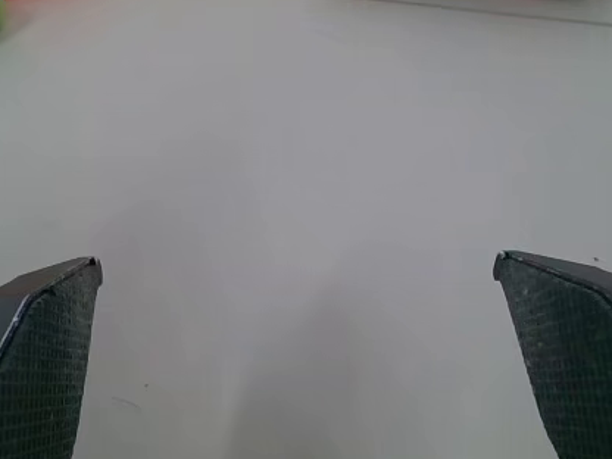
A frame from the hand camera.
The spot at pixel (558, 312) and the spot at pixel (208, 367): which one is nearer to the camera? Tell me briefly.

The spot at pixel (558, 312) is closer.

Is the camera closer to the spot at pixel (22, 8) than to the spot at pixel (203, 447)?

no

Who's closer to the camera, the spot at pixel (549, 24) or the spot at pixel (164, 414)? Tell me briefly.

It looks like the spot at pixel (164, 414) is nearer.

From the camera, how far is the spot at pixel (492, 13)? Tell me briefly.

Approximately 29.9 cm.

